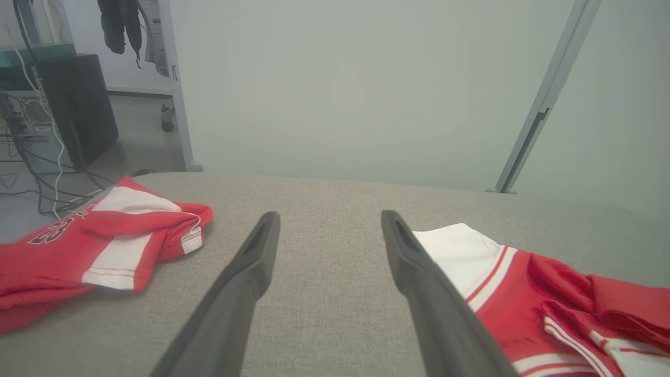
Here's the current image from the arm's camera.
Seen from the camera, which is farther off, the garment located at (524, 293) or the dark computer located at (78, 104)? The dark computer
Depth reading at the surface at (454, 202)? Roughly 43.9 cm
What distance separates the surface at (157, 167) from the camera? Roughly 130.6 cm
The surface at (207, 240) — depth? Roughly 29.9 cm
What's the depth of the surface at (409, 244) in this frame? Roughly 8.8 cm
